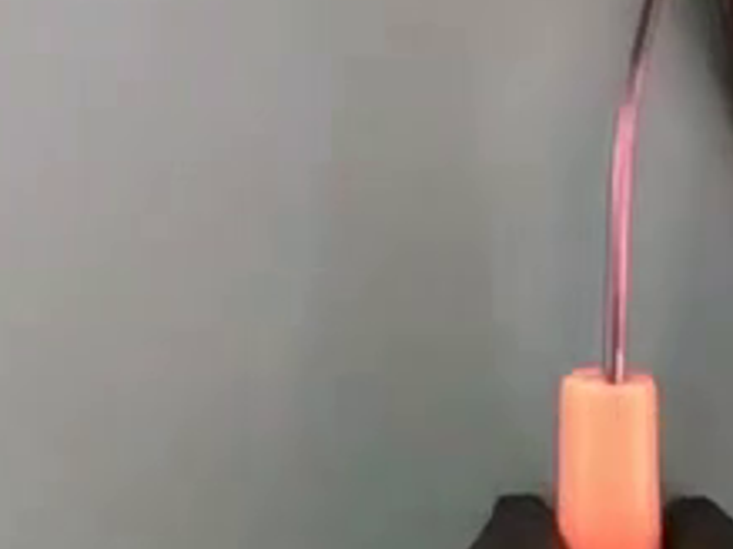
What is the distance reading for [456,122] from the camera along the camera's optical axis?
0.11 meters

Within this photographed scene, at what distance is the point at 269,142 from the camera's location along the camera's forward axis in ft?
0.35

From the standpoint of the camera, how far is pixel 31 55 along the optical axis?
0.11 meters

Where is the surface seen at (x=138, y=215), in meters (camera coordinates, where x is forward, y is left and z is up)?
(0.108, 0.021, 0.005)

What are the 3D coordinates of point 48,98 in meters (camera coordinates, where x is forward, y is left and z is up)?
(0.108, 0.029, 0.016)

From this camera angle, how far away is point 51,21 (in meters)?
0.11

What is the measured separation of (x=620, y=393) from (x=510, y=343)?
0.02 m

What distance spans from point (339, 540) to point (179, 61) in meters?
0.05

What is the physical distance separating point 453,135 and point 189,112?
2.5 centimetres

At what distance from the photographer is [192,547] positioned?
108 mm

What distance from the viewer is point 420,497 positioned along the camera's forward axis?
0.350 feet

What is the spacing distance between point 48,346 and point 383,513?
0.119 feet

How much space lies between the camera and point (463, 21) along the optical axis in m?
0.11

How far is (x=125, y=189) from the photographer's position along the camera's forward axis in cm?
10.8

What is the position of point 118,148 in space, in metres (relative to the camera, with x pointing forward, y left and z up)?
(0.108, 0.023, 0.012)

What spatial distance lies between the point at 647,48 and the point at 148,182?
50 millimetres

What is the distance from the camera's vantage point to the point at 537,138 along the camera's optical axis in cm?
10.6
